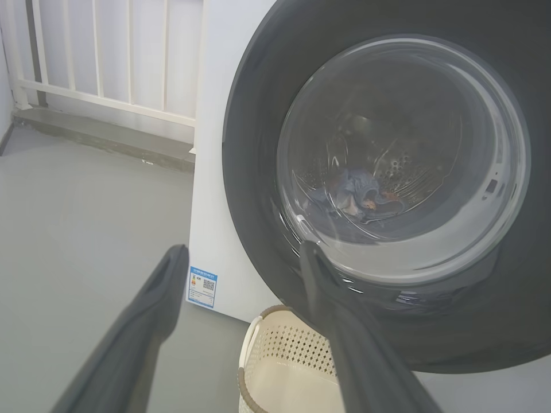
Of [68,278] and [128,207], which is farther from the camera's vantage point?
[128,207]

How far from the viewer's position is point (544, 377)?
2.397ft

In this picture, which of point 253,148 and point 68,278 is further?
point 68,278

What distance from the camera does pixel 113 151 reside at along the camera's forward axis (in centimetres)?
144.9

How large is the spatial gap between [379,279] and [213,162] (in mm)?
376

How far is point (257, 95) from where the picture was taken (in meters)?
0.415

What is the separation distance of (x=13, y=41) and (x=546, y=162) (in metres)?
2.085

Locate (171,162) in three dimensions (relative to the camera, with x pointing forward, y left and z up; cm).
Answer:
(137.9, 52.1, 21.9)

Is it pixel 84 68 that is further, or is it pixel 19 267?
pixel 84 68

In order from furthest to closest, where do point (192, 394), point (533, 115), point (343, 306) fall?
point (192, 394), point (533, 115), point (343, 306)

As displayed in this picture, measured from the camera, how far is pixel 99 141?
142.7 centimetres

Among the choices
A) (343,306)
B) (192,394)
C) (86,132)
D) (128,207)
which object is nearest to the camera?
(343,306)

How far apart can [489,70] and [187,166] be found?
1.236m

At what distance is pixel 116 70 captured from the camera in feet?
4.369

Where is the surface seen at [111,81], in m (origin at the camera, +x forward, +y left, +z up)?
(1.361, 0.824, 0.636)

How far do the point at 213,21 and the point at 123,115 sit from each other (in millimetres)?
1332

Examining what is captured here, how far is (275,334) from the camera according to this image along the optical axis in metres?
0.582

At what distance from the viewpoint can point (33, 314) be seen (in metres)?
0.560

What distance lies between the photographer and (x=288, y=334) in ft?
1.929

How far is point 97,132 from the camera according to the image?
4.722 ft

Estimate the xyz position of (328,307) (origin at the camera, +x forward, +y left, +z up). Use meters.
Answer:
(0.075, -0.015, -0.028)

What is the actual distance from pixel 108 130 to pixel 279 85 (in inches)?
56.72

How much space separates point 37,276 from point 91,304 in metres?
0.191
